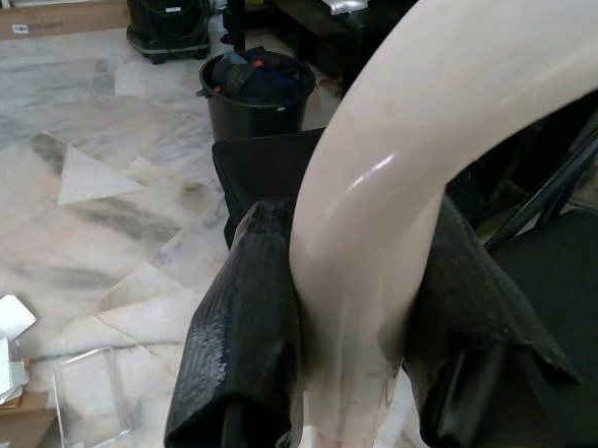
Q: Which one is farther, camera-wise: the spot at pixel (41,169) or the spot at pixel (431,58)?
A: The spot at pixel (41,169).
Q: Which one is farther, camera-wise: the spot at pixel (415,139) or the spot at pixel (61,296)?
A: The spot at pixel (61,296).
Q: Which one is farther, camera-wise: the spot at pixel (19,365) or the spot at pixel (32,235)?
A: The spot at pixel (32,235).
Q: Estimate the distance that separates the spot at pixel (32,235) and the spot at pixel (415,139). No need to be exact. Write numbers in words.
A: Forty-four inches.
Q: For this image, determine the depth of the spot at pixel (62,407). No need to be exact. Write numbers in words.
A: Twenty-nine inches.
